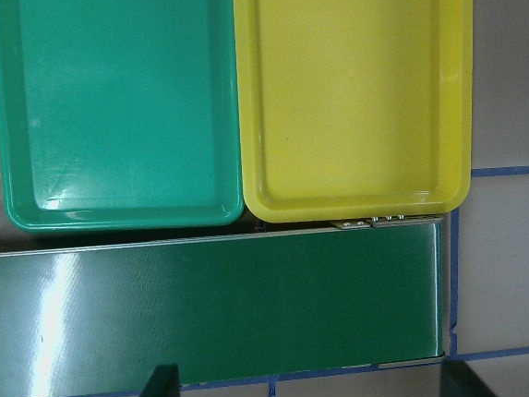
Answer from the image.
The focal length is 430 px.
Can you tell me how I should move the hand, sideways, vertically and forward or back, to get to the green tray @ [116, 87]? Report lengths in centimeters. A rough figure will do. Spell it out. Left by eighteen centimetres, up by sixteen centimetres, forward by thirty-two centimetres.
